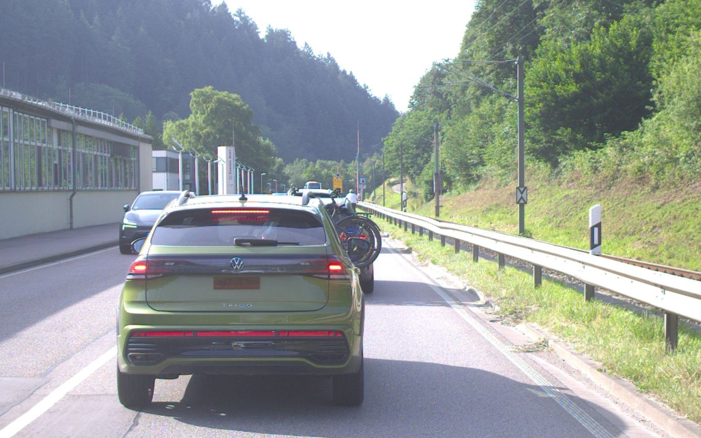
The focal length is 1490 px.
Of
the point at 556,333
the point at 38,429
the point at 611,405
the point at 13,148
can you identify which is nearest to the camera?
the point at 38,429

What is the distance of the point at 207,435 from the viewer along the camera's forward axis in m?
9.32

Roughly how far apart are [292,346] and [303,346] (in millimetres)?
68

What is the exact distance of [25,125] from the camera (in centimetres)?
4420

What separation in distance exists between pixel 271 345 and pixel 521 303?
33.1ft

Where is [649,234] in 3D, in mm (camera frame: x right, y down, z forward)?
(10391, 535, 51782)

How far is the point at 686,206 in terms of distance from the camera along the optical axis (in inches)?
2067

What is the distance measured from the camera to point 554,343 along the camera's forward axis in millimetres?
14823

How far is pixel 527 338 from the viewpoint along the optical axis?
15908 millimetres

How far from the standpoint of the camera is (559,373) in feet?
41.8

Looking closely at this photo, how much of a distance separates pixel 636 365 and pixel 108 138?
1979 inches

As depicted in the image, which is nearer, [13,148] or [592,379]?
[592,379]

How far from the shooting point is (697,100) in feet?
183

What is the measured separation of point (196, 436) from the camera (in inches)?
365

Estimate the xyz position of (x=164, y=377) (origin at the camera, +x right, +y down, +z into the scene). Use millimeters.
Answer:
(-1163, 991, 9297)

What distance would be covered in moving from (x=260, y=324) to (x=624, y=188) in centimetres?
6437

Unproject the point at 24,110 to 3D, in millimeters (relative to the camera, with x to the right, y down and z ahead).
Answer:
(-9713, -3199, 44128)

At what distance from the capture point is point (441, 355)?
13880 mm

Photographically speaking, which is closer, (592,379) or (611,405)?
(611,405)

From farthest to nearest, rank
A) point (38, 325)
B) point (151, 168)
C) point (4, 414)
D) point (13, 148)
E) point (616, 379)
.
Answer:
1. point (151, 168)
2. point (13, 148)
3. point (38, 325)
4. point (616, 379)
5. point (4, 414)

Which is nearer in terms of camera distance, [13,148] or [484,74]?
[13,148]

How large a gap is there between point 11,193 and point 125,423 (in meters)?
33.7

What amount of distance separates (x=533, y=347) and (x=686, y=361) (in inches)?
129
